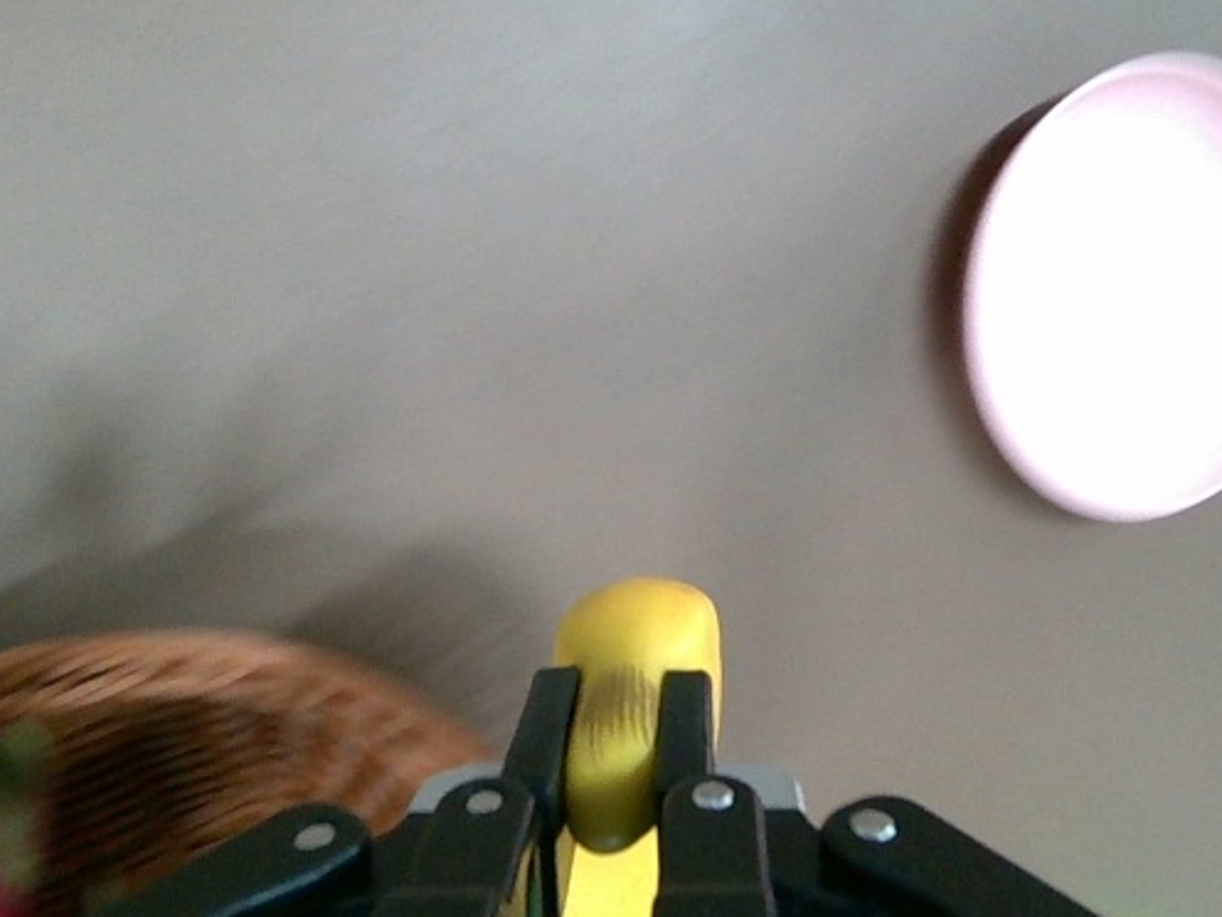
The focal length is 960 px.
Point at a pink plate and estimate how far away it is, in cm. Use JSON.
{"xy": [1151, 289], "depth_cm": 42.4}
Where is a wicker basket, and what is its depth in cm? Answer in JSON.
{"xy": [188, 733], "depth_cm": 30.1}
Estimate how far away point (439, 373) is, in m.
0.34
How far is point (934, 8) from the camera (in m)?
0.38
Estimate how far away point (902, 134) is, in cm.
38.4
